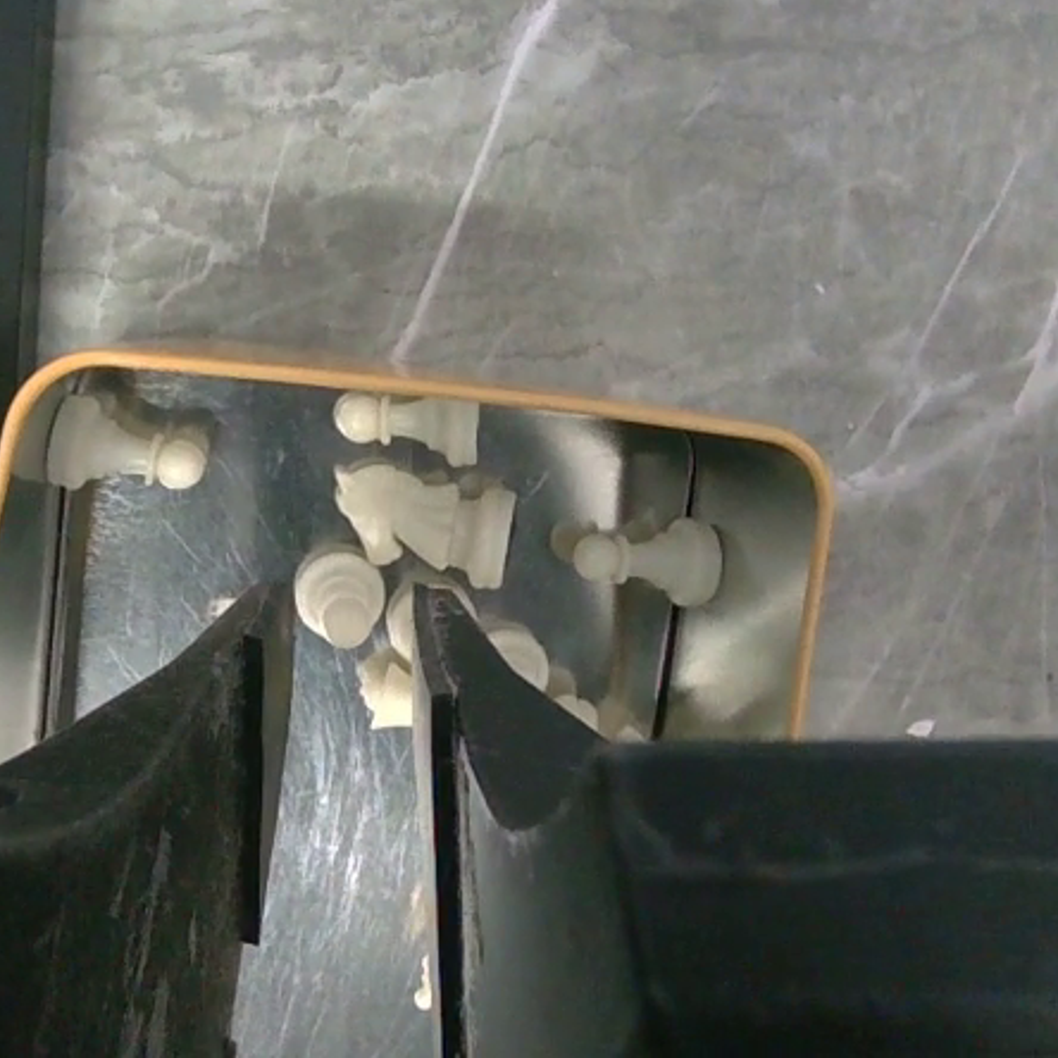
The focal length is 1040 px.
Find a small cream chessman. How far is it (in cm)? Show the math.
Location: (375, 415)
Opposite edges: (338, 424), (476, 434)
Size in the image = √((476 - 338)² + (434 - 424)²) = 138 px
Physical size ≈ 2.5 cm
Distance = focal length · physical size / size in the image = 1040 · 2.5 / 138 = 18.8 cm
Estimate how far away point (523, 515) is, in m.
0.193
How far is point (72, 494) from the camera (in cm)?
18.3
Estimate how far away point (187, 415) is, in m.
0.182
